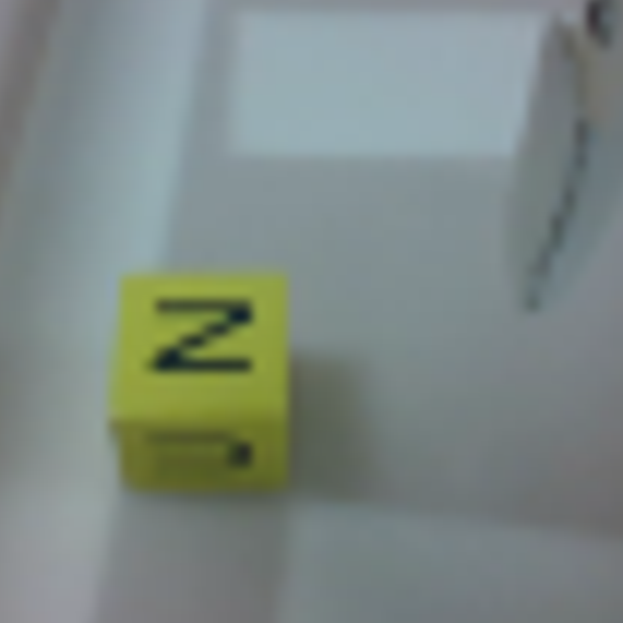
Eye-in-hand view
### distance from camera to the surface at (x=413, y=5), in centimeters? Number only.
34.1

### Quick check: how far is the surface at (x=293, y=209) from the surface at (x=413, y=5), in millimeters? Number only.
75

